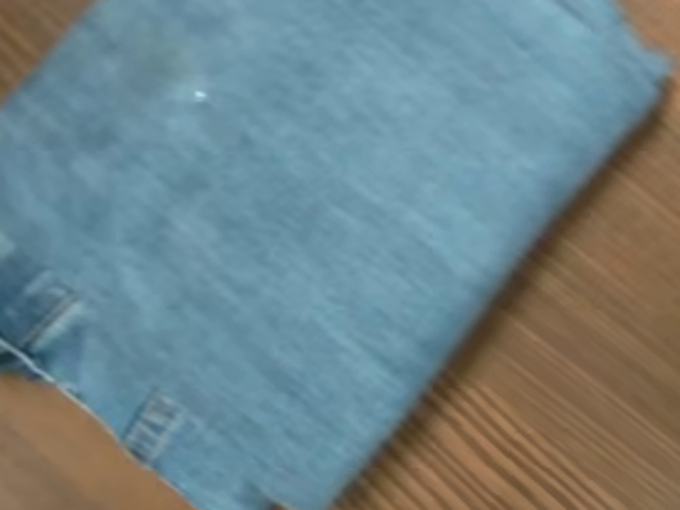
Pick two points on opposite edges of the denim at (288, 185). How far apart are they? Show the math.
Real size ≈ 16.4 cm
Endpoints: (83, 22), (468, 329)
Size in pixels = √((468 - 83)² + (329 - 22)²) = 492 px
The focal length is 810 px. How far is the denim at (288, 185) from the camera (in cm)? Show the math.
Distance from the camera = focal length · real size / size in pixels = 810 · 16.4 / 492 = 27.0 cm
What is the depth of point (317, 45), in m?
0.257
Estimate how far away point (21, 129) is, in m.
0.269
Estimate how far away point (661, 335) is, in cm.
30.0
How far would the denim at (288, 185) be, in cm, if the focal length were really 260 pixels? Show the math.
Distance from the camera = focal length · real size / size in pixels = 260 · 16.4 / 492 = 8.7 cm
